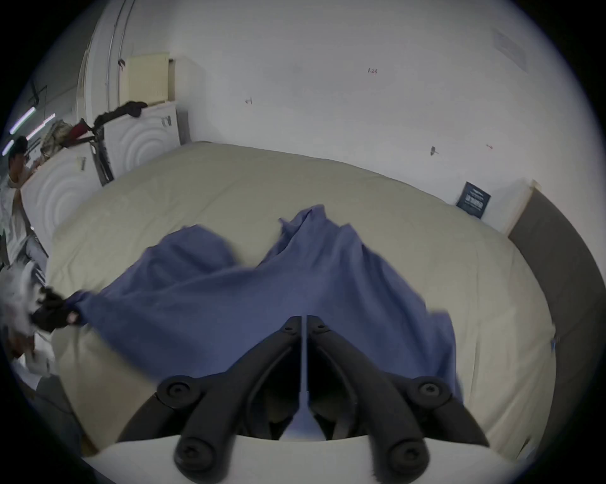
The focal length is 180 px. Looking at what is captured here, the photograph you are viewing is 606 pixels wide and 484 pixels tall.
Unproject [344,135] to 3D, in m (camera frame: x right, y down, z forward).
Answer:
(0.194, -0.496, 0.728)

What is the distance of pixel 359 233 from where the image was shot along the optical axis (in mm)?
368

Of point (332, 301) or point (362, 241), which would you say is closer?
point (332, 301)

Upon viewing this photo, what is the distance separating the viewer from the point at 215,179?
20.02 inches

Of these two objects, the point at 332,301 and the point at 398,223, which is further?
the point at 398,223

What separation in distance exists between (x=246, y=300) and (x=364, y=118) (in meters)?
0.831

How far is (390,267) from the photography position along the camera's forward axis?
0.888 feet

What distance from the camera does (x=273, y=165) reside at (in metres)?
0.630

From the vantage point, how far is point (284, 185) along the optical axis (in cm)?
50.4

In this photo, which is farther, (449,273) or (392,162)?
(392,162)

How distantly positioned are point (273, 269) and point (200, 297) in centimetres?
11.5

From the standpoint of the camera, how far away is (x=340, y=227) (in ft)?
1.143

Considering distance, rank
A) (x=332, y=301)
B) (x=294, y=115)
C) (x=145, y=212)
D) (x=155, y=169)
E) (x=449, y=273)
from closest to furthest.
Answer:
(x=332, y=301)
(x=449, y=273)
(x=145, y=212)
(x=155, y=169)
(x=294, y=115)

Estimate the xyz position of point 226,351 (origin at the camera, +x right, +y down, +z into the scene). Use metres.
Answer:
(-0.091, 0.129, 0.174)

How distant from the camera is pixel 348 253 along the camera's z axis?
0.958 feet

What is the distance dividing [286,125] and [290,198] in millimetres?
610

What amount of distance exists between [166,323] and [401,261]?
1.334 feet

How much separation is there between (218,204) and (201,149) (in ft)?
2.218

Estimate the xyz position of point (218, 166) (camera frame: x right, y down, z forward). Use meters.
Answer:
(-0.323, -0.291, 0.600)

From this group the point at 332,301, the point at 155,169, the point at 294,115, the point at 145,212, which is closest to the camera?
the point at 332,301

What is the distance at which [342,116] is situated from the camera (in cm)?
67.4

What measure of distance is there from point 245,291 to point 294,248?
106mm

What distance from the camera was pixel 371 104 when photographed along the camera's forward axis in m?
0.591
